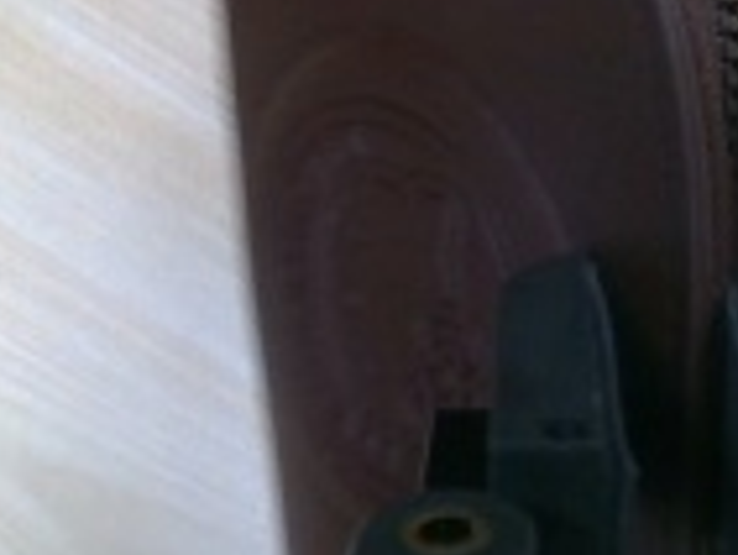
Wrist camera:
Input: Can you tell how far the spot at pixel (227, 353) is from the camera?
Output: 7.6 inches.
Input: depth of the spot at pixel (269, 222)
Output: 6.5 inches.
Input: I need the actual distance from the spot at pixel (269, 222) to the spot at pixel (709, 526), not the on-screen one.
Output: 3.5 inches.
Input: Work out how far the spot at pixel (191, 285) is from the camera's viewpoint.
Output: 7.6 inches.
